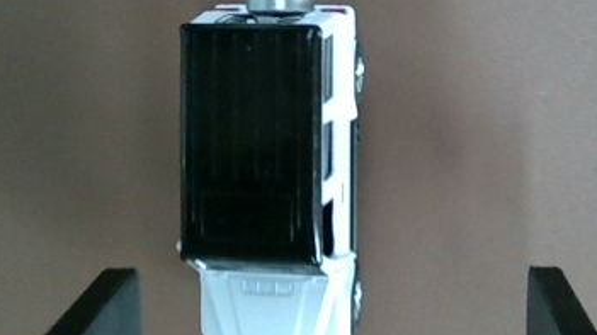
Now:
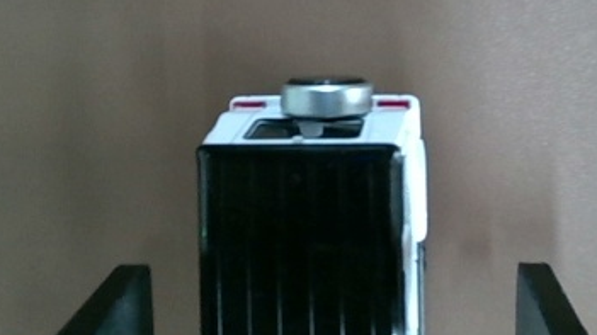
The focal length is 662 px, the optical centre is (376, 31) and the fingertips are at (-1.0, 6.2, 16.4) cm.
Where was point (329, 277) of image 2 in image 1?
[268, 117]
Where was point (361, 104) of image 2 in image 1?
[304, 4]
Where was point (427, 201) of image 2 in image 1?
[356, 88]
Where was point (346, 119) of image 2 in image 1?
[291, 15]
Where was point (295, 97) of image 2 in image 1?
out of view
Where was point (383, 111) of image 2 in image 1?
[322, 13]
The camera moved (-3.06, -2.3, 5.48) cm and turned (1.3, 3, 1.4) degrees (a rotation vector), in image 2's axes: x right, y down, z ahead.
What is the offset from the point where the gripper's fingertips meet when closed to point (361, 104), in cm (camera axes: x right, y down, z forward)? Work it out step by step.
Same point in image 1: (304, 4)
Lens distortion: small
With the camera's turn undone = (304, 4) rotated by (-1.3, -3, -1.4) degrees = (268, 21)
Shift in x = 268 − 361 = -93 px
Pixels from centre = 268 − 376 = -108 px
Depth = (focal length × move right − pixels from centre × move ahead) / shift = (662 × (-3.06) − (-108) × 5.48) / (-93) = (-2025.72 − (-591.84)) / (-93) = -1433.88 / (-93) = 15.4 cm
Right of the camera = (x − centre x) × depth / focal length = (361 − 376) × 15.4 / 662 = -0.3 cm
Down from the camera = (y − centre y) × depth / focal length = (104 − 31) × 15.4 / 662 = 1.7 cm
Offset = (right, down, depth) − fingertips = (-0.3, 1.7, 15.4) − (-1.0, 6.2, 16.4) = (0.7, -4.5, -1.0) cm
Between the fingers? no
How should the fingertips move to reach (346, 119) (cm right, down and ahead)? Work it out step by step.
Same point in image 1: (291, 15)
Lens distortion: small
With the camera's turn undone = (291, 15) rotated by (-1.3, -3, -1.4) degrees = (255, 32)
Shift in x = 255 − 346 = -91 px
Pixels from centre = 255 − 376 = -121 px
Depth = (focal length × move right − pixels from centre × move ahead) / shift = (662 × (-3.06) − (-121) × 5.48) / (-91) = (-2025.72 − (-663.08)) / (-91) = -1362.64 / (-91) = 15.0 cm
Right of the camera = (x − centre x) × depth / focal length = (346 − 376) × 15.0 / 662 = -0.7 cm
Down from the camera = (y − centre y) × depth / focal length = (119 − 31) × 15.0 / 662 = 2.0 cm
Offset = (right, down, depth) − fingertips = (-0.7, 2.0, 15.0) − (-1.0, 6.2, 16.4) = (0.3, -4.2, -1.4) cm
Between the fingers? no
